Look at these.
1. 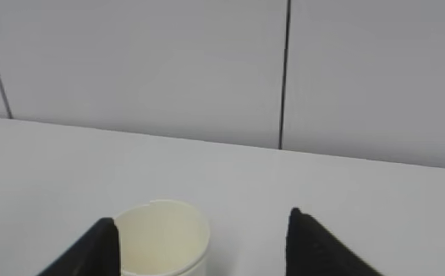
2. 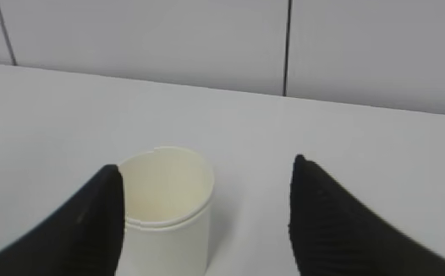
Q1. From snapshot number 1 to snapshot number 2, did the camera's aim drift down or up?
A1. down

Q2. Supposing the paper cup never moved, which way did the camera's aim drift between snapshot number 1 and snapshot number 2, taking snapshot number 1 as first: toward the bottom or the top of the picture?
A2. the bottom

